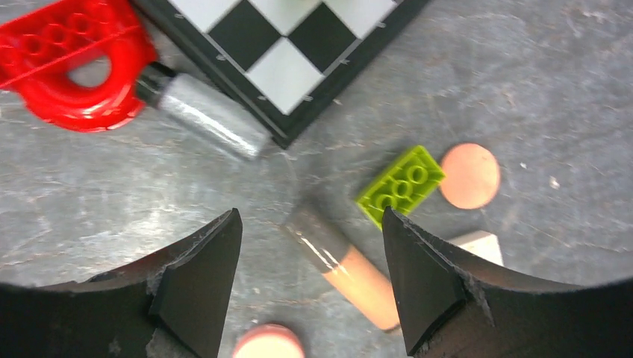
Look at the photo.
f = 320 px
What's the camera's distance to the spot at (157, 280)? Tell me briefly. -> Depth: 7.2 centimeters.
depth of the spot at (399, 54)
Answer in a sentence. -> I'd estimate 25.6 centimeters.
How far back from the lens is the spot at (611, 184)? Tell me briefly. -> Depth: 28.5 centimeters.
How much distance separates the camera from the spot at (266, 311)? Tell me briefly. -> Close to 25.0 centimeters.
